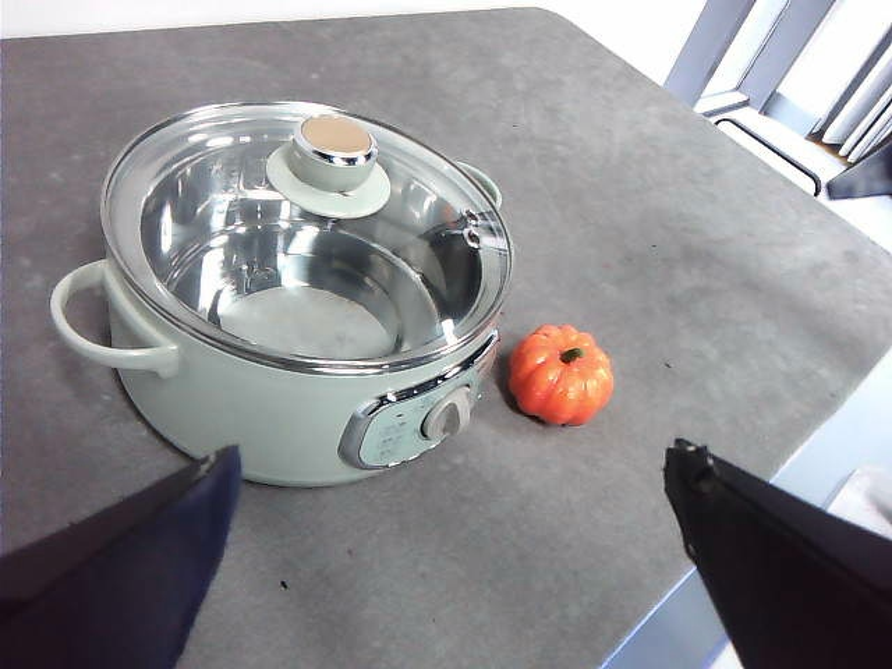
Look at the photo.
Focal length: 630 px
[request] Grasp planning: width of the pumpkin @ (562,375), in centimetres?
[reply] Looks like 7.9 centimetres.
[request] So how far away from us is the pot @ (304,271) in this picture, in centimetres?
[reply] That's 51.7 centimetres.
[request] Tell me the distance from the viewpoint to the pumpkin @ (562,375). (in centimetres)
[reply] Looks like 48.1 centimetres.
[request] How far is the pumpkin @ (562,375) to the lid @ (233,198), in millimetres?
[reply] They're about 271 millimetres apart.
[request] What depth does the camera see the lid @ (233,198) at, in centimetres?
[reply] It's roughly 44.5 centimetres from the lens.
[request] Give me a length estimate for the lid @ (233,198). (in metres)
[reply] That's around 0.240 metres.
